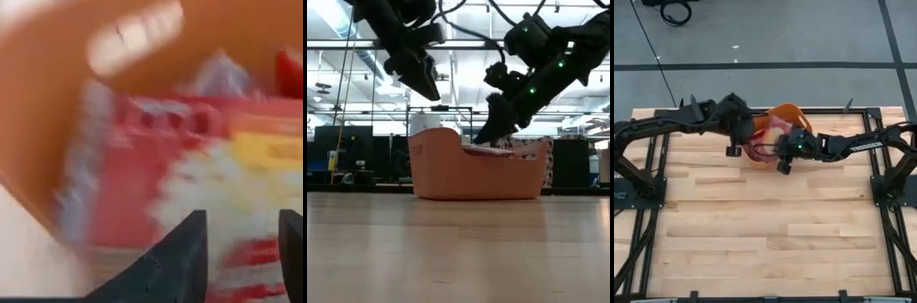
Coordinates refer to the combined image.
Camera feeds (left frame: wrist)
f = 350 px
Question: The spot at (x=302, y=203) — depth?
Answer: 12.0 cm

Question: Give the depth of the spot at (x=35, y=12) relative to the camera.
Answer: 14.0 cm

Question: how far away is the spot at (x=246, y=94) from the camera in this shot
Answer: 16.1 cm

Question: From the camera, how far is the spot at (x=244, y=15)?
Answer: 20.4 cm

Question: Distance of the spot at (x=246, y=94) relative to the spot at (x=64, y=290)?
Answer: 13.9 cm

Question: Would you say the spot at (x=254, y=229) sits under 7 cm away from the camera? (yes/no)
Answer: No

